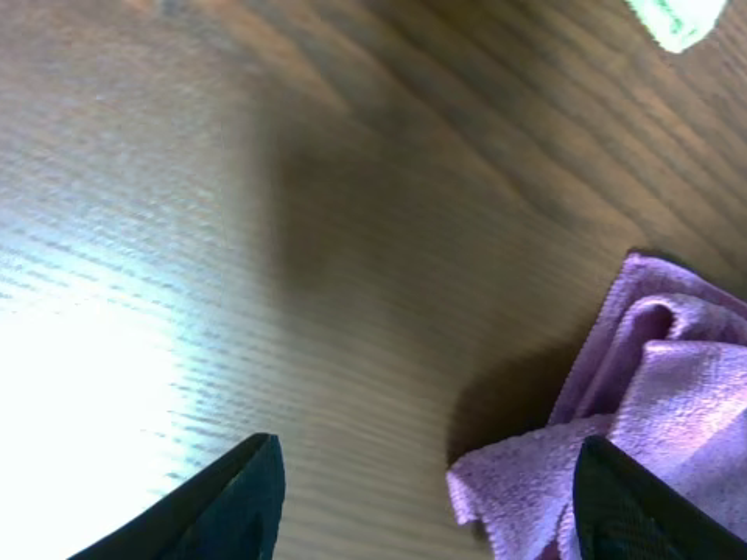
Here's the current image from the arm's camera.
Determine whether the gripper is lined up with the lilac cloth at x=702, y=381 to a tolerance of 0.05 meters.
Nope.
